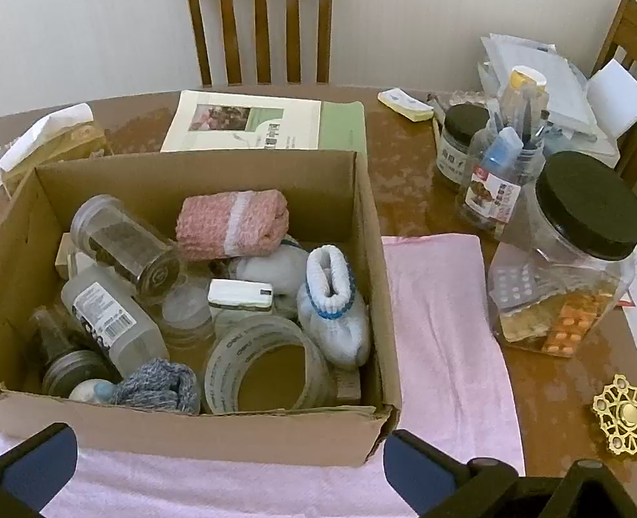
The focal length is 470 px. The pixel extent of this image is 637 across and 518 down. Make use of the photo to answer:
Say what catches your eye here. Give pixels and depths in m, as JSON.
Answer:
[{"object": "open cardboard box", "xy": [377, 278], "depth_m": 0.297}, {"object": "gold ornament", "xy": [624, 414], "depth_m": 0.331}, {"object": "tissue box", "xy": [53, 137], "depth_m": 0.480}, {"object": "booklet", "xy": [262, 121], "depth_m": 0.555}, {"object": "tape roll", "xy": [268, 371], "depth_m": 0.357}, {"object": "pink knitted cloth", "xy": [233, 224], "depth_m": 0.361}]

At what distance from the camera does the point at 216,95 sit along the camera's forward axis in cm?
57.6

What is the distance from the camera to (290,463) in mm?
303

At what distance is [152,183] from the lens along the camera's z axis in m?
0.386

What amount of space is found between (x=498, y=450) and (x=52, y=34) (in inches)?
57.39

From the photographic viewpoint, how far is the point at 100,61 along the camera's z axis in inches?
48.32

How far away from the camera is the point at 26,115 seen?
24.65 inches

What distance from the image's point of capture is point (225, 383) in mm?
325

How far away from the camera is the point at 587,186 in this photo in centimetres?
30.9

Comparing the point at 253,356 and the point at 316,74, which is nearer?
the point at 253,356

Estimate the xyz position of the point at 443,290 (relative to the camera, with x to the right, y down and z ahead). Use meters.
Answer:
(0.113, 0.026, 0.421)

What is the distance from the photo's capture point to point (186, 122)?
0.550 metres

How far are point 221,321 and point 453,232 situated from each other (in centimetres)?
25.8

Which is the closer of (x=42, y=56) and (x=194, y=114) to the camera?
(x=194, y=114)

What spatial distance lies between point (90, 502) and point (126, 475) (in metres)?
0.034

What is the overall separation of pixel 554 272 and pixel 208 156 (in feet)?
0.915

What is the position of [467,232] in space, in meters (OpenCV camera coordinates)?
(0.155, -0.030, 0.477)

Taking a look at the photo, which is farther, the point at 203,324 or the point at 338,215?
the point at 338,215
